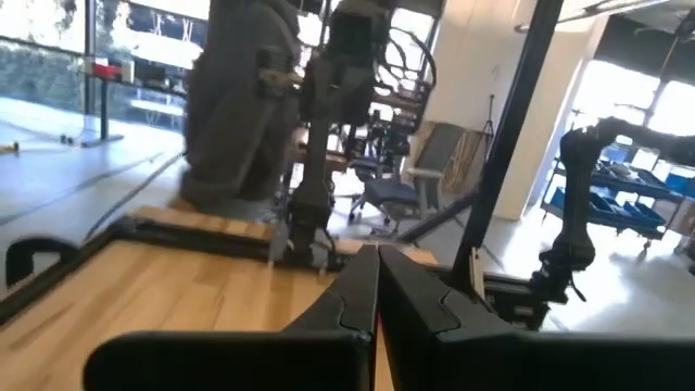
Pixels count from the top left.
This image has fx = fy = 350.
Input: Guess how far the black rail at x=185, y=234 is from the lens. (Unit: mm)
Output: About 753 millimetres from the camera.
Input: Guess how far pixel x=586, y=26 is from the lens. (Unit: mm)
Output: About 3923 millimetres from the camera.
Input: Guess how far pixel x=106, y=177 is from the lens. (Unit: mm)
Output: About 3232 millimetres from the camera.
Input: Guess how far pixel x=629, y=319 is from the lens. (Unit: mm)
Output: About 2606 millimetres from the camera.
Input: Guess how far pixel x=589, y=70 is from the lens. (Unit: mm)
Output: About 4295 millimetres from the camera.
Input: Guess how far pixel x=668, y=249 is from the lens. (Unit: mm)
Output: About 4285 millimetres from the camera.
